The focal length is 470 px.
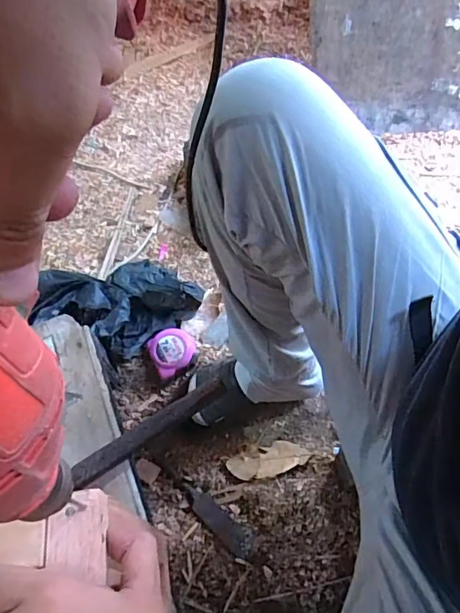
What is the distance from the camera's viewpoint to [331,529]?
0.672 metres

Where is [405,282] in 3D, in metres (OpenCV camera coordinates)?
(0.160, -0.022, 0.410)

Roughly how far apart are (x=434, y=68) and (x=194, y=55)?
0.616 metres

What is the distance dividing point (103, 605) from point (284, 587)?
1.493ft

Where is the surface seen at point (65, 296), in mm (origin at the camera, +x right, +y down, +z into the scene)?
(-296, -19, 891)

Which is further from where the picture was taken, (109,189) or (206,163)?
(109,189)

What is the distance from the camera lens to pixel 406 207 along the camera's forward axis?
0.403 meters

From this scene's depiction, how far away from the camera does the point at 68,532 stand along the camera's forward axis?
30.5 centimetres

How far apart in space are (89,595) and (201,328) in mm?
636

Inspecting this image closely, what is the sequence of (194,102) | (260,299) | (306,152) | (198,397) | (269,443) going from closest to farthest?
(306,152)
(260,299)
(198,397)
(269,443)
(194,102)

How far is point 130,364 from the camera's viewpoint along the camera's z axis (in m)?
0.861

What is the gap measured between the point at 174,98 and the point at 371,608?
1.209 meters

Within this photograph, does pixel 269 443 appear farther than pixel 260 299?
Yes

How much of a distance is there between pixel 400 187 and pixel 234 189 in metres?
0.145

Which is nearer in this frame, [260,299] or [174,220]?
[260,299]

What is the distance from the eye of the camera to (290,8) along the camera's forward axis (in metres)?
1.279

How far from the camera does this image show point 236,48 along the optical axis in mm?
1253

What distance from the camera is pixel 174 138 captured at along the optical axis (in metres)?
1.194

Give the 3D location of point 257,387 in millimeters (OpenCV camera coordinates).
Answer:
(44, 124, 716)

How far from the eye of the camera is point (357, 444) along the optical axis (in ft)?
1.646

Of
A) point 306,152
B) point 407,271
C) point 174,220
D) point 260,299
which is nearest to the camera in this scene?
point 306,152

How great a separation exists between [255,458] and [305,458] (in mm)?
82

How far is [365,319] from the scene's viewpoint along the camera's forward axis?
0.425m
